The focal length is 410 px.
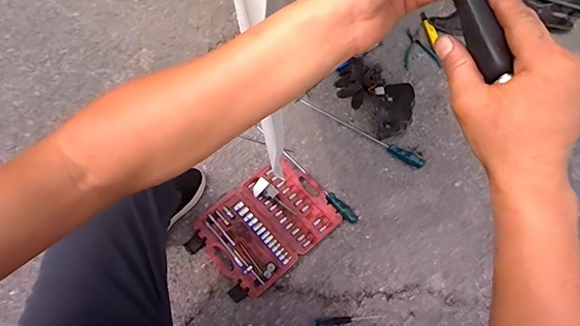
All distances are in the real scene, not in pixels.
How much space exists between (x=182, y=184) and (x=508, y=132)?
35.55 inches

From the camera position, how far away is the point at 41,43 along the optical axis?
4.445ft

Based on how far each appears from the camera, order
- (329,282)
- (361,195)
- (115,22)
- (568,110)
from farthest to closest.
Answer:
(115,22) > (361,195) > (329,282) > (568,110)

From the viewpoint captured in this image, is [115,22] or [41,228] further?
[115,22]

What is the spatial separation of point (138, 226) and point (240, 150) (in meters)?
0.645

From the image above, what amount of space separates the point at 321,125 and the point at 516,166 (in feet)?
3.193

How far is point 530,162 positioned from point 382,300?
0.826 meters

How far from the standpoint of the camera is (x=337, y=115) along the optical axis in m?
1.268

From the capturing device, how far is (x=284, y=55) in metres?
0.329

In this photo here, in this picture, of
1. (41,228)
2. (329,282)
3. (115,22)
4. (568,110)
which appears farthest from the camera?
(115,22)

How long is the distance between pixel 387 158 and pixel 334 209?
0.238 meters

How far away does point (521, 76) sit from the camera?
0.274 metres

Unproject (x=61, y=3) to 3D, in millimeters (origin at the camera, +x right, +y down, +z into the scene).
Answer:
(-815, -569, 1461)

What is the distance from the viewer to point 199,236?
104.5cm

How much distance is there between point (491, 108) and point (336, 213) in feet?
2.707

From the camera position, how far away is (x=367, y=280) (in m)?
1.046

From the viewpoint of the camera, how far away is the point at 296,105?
4.189 feet

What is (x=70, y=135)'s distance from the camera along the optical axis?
33.9 cm

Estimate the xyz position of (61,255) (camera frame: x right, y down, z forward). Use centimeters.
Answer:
(-31.6, 12.8, 56.7)

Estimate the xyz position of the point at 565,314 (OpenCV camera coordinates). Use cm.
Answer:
(18.2, 10.0, 27.1)

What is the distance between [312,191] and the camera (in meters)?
1.125

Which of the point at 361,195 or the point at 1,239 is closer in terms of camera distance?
the point at 1,239

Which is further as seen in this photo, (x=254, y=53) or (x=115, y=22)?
(x=115, y=22)
